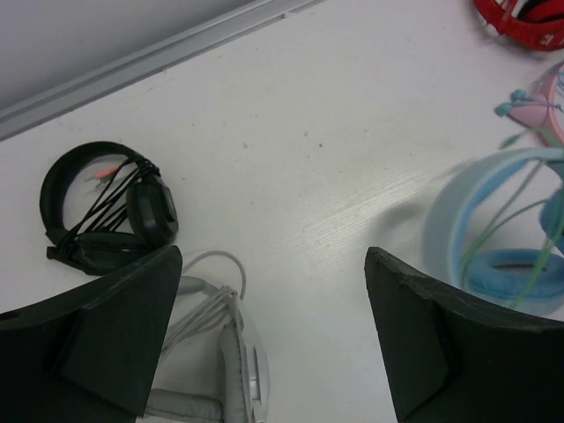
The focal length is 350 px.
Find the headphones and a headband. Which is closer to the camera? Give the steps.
Headphones: at (97, 250), depth ~ 39.8 cm
Headband: at (545, 37), depth ~ 47.4 cm
Depths: 39.8 < 47.4
Closer: headphones
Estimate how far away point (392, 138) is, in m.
0.496
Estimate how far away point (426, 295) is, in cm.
8.9
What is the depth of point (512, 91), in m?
0.510
